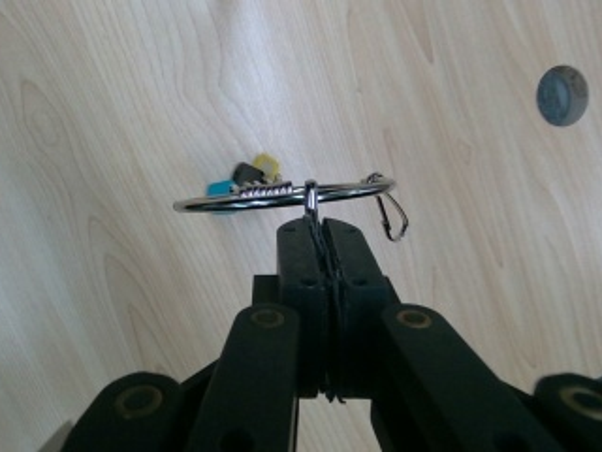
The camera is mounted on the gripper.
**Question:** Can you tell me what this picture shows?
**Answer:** A black gripper is holding a shiny metal ring with a small clip and some blue, black and yellow pieces on it, above a pale wood-grain surface with a round hole in it.

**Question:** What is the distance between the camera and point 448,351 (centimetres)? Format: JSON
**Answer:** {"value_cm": 6.3}

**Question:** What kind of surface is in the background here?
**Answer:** A light wood-grain surface

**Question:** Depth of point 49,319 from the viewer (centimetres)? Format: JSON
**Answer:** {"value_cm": 26.9}

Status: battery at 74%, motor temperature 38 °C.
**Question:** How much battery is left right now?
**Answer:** The battery is at 74%.

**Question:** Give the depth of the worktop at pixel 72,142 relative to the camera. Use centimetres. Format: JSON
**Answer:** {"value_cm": 26.3}

